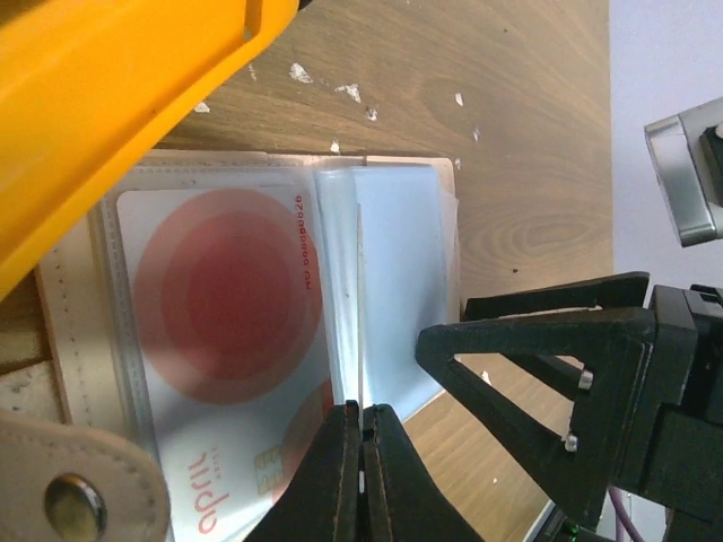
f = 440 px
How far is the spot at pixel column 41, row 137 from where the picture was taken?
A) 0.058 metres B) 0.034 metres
A
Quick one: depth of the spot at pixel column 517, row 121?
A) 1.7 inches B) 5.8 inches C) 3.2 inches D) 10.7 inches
D
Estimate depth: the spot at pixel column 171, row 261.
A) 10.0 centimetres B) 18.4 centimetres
A
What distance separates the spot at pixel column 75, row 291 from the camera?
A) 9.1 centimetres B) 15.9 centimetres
A
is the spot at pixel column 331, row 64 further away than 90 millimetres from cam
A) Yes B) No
A
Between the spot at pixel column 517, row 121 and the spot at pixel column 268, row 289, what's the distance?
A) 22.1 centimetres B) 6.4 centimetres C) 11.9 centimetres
A
